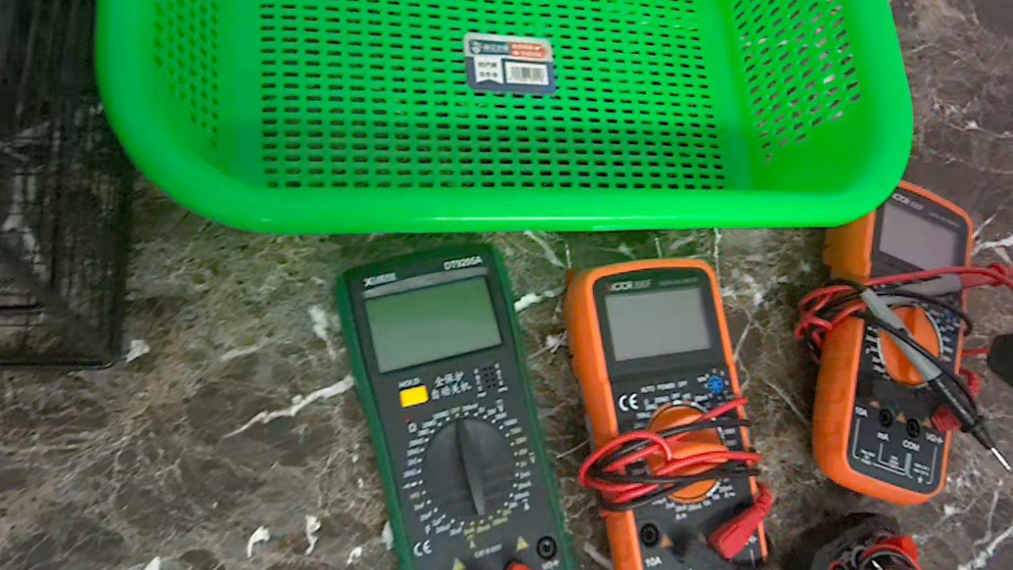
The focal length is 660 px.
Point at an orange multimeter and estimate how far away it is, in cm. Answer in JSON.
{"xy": [672, 464], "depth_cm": 31.0}
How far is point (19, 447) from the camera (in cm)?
29.3
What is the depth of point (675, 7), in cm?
43.5
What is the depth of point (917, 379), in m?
0.372
